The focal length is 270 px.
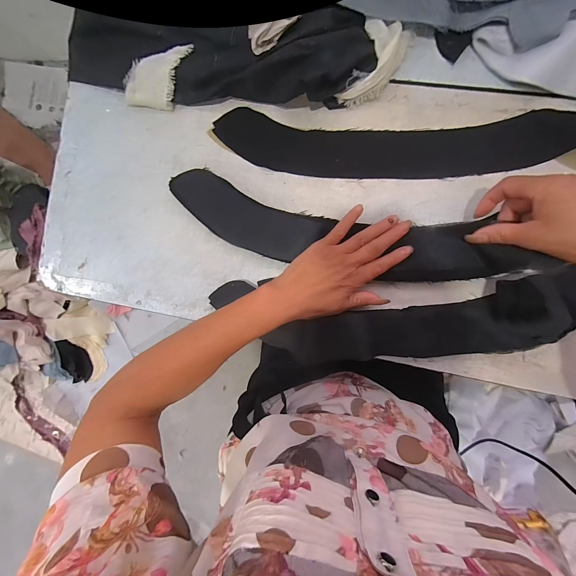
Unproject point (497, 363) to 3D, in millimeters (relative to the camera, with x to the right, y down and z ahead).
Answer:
(246, 88, 322)

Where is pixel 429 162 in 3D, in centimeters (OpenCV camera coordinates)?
(17.6, -15.7, 34.3)

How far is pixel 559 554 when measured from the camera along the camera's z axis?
575 mm

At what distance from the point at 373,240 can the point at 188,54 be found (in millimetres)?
332

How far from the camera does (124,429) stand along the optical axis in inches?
9.26

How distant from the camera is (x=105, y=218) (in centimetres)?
38.5

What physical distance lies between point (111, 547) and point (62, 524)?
40 millimetres

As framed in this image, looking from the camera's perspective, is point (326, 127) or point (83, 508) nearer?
point (83, 508)

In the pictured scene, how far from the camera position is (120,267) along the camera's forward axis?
1.253 feet

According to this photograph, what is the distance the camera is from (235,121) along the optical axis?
1.194ft

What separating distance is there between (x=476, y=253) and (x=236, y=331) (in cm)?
27.3

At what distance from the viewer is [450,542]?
0.586 feet

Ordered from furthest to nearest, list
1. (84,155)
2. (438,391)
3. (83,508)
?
(438,391) > (84,155) > (83,508)

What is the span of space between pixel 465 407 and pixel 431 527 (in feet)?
1.972

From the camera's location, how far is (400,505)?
0.670 feet

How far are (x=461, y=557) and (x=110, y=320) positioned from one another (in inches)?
36.84

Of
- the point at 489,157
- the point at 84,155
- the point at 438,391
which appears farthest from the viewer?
the point at 438,391

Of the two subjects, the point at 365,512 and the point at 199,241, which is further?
the point at 199,241

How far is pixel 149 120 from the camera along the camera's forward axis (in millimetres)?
376

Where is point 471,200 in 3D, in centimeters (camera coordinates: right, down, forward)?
(21.7, -10.4, 32.6)

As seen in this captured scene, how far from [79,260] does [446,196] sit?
1.625ft

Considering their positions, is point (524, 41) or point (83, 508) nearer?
point (83, 508)

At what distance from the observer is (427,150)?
13.38 inches
